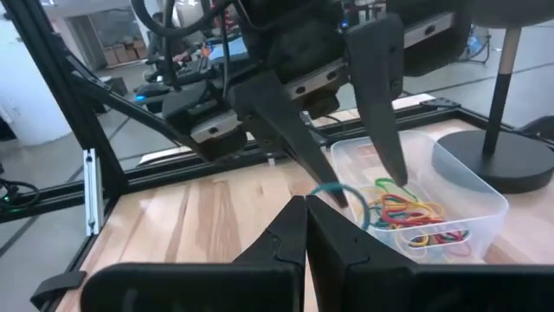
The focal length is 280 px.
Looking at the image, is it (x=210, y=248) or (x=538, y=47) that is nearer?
(x=210, y=248)

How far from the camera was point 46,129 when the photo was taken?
11.017 ft

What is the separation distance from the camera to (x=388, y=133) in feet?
0.420

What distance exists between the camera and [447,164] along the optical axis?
409mm

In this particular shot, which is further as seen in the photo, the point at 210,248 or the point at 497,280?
the point at 210,248

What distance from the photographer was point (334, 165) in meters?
0.517

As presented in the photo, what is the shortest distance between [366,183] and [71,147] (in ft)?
12.089

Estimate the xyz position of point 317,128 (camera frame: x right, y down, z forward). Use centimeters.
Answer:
(8.7, -6.6, 63.2)

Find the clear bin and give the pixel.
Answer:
[450, 204]

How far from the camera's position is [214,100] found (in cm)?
17.1

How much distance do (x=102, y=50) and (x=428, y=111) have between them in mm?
4722

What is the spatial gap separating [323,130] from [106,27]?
4.552 meters

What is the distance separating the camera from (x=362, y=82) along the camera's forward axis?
0.451 feet

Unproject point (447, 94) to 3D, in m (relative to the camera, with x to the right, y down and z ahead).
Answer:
(1.736, -0.660, 2.879)

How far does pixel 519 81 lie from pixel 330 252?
377.0 centimetres

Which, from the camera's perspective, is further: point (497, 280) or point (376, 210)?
point (376, 210)

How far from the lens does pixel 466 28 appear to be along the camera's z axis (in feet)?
0.522

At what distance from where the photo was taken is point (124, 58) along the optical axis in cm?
418.6
